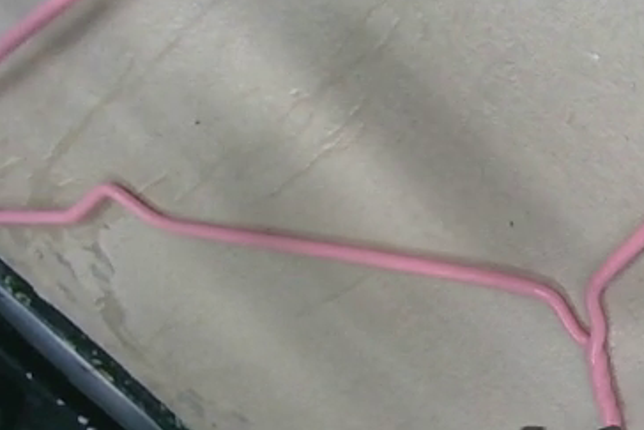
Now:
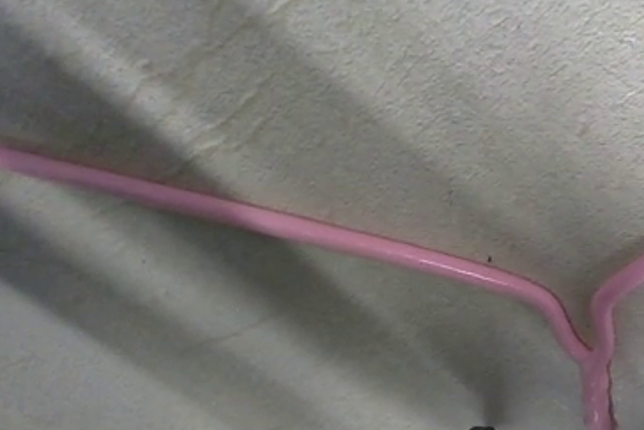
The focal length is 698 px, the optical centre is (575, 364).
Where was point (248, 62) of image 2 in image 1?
[356, 86]
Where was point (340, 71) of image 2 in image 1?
[413, 88]
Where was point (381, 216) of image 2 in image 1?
[437, 193]
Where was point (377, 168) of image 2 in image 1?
[435, 157]
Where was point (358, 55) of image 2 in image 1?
[424, 76]
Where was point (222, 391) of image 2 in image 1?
[322, 347]
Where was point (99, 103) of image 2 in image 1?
[265, 121]
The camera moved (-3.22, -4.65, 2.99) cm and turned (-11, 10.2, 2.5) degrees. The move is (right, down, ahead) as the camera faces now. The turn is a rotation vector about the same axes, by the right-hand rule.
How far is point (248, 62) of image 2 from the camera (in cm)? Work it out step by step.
In image 1: (356, 86)
Lens distortion: small
Without the rotation = (356, 86) rotated by (11, -10.2, -2.5) degrees = (158, -102)
Disparity in y = -102 − 62 = -164 px
Pixels from centre = -102 − 364 = -466 px
Depth = (focal length × move down − pixels from centre × move ahead) ÷ disparity = (698 × (-4.65) − (-466) × 2.99) ÷ (-164) = (-3245.7 − (-1393.34)) ÷ (-164) = -1852.36 ÷ (-164) = 11.3 cm
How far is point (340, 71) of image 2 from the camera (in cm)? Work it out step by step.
In image 1: (413, 88)
Lens distortion: small
Without the rotation = (413, 88) rotated by (11, -10.2, -2.5) degrees = (231, -96)
Disparity in y = -96 − 71 = -167 px
Pixels from centre = -96 − 364 = -460 px
Depth = (focal length × move down − pixels from centre × move ahead) ÷ disparity = (698 × (-4.65) − (-460) × 2.99) ÷ (-167) = (-3245.7 − (-1375.4)) ÷ (-167) = -1870.3 ÷ (-167) = 11.2 cm
